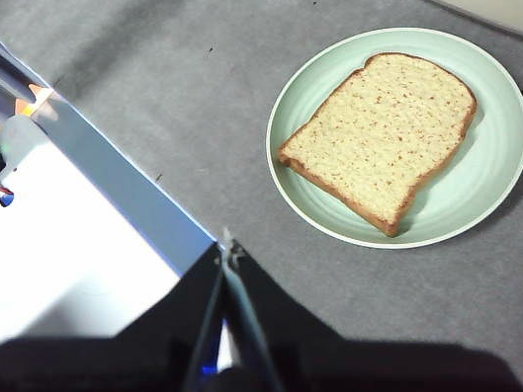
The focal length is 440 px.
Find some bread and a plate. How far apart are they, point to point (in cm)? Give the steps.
Bread: at (391, 127), depth ≈ 36.3 cm
Plate: at (485, 168), depth ≈ 34.4 cm
Difference in the image plane ≈ 7.3 cm
Depth difference = 36.3 − 34.4 = 1.9 cm
Straight-line distance = √(difference in the image plane² + depth difference²) = √(7.3² + 1.9²) = 7.5 cm
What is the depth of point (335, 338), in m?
0.080
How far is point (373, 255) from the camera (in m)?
0.351
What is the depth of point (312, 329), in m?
0.083
